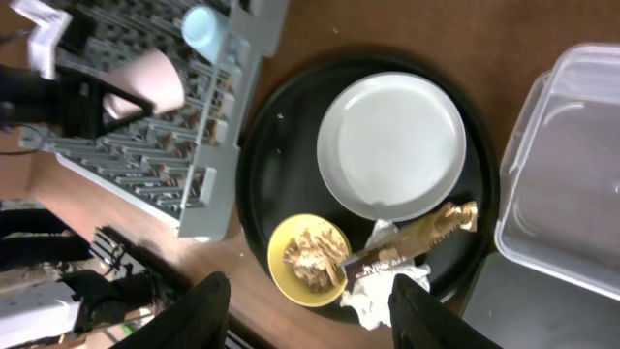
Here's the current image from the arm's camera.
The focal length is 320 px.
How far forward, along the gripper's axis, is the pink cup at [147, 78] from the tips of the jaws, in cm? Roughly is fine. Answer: around 33 cm
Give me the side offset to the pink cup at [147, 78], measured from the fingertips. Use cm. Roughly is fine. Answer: left by 20 cm
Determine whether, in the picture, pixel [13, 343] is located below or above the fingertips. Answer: below
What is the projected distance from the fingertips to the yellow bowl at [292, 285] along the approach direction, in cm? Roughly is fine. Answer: around 26 cm
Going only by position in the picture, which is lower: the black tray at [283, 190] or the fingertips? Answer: the fingertips
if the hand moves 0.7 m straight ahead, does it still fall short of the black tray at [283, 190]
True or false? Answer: false
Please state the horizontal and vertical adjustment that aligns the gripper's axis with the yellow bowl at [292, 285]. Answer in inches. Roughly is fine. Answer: left by 1 in / down by 10 in
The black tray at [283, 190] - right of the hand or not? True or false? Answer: false
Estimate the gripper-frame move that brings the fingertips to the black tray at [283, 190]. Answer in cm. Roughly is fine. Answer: left by 4 cm / down by 16 cm / forward by 36 cm
